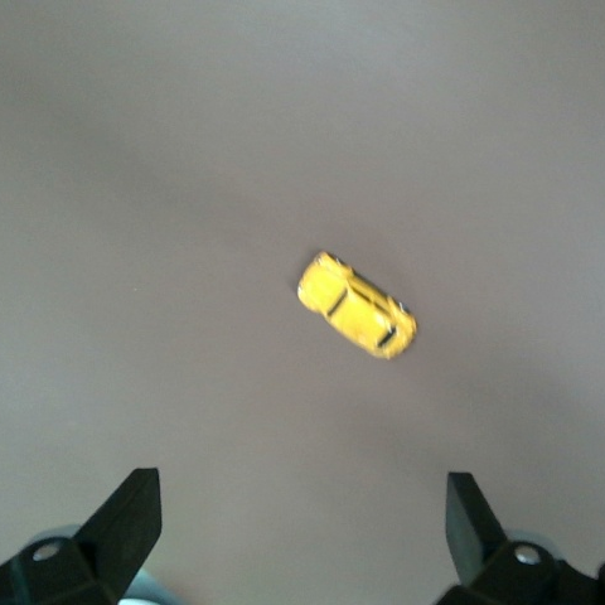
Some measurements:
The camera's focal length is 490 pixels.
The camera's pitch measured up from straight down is 21 deg.
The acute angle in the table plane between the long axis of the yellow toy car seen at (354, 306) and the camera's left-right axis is 34 deg.
